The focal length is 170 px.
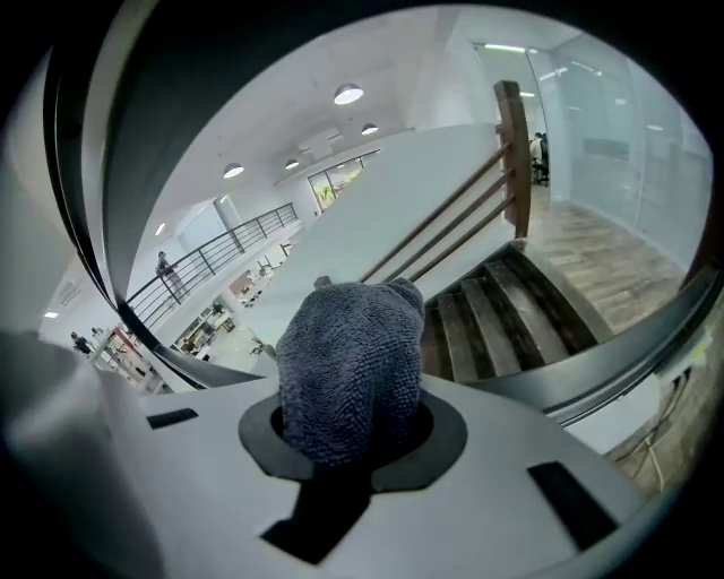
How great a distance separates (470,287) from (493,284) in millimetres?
208

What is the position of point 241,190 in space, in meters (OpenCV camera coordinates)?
(-4.062, -3.242, 4.638)

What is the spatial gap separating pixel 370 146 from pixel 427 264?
19.467 feet

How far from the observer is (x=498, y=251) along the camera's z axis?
123.0 cm

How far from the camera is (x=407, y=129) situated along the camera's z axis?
4424 mm

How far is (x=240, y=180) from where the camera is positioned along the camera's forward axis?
14.344 feet

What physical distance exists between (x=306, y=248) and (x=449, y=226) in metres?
1.39

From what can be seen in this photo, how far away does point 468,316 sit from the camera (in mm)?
1258

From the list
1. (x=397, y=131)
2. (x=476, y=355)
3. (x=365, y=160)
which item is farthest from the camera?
(x=365, y=160)

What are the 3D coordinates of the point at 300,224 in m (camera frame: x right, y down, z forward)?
(-2.759, -2.786, 7.222)

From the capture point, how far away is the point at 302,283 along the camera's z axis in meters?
2.01

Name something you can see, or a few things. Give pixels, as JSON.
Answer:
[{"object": "cloth", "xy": [352, 363]}]

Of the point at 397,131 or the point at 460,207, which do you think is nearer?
the point at 460,207

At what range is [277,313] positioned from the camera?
251.1 cm

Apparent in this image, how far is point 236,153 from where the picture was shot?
318.5 cm

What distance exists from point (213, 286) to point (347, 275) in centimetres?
406.7

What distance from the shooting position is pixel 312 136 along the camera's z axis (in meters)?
4.22

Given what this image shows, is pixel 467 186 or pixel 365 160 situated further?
pixel 365 160
